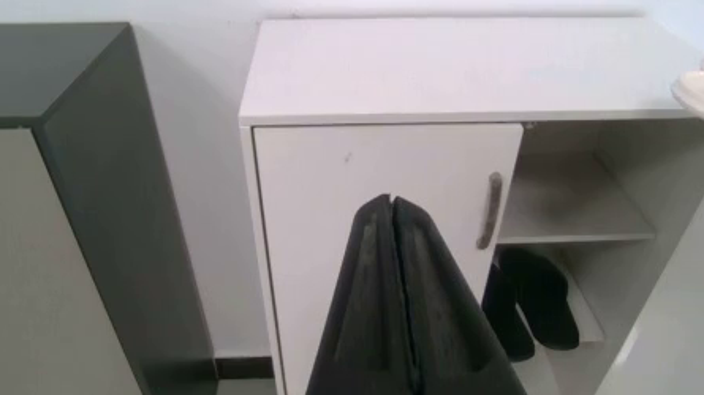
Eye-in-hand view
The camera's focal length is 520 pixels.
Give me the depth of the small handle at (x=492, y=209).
0.523 m
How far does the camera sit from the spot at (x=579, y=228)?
0.636 m
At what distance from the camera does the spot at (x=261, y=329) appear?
0.991 m
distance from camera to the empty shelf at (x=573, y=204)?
0.671 m
